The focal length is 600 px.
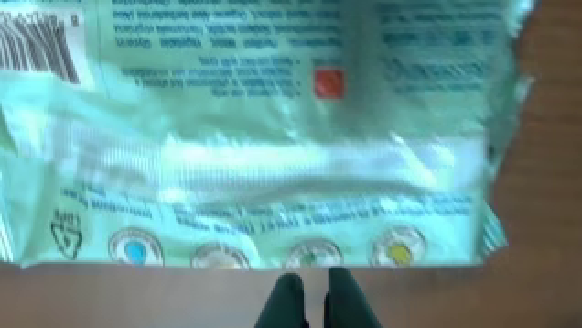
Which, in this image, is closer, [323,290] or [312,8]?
[312,8]

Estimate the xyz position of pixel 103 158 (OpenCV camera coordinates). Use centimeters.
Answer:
(-3.6, -0.1, 11.6)

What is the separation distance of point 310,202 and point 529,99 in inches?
2.59

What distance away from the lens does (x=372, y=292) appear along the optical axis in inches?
7.62

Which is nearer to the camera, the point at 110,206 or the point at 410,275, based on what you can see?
the point at 110,206

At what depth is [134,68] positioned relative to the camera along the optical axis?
104 mm

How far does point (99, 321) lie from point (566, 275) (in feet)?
0.495

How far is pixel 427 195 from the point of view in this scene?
0.116m

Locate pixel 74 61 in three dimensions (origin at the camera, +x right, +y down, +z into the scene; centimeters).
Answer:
(-3.9, -1.8, 10.6)

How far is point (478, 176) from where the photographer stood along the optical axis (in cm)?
11.6

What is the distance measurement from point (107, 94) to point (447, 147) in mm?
63

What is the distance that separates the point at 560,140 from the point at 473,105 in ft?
0.201

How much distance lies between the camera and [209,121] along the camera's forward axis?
0.351 feet

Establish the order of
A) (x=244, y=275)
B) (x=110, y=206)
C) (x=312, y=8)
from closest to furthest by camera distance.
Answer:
(x=312, y=8) → (x=110, y=206) → (x=244, y=275)

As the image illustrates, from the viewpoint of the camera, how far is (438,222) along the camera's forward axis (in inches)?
4.81

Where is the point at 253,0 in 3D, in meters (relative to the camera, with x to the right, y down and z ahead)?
(-0.006, -0.028, 0.099)

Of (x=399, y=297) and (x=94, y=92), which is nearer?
(x=94, y=92)

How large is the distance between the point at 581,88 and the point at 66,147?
119 mm

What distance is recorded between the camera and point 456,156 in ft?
0.363

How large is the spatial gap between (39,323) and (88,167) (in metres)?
0.106

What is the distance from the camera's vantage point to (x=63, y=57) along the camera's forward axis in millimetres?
106

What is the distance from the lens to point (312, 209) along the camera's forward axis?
11.9cm

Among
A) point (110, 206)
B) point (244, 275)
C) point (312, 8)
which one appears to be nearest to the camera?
point (312, 8)
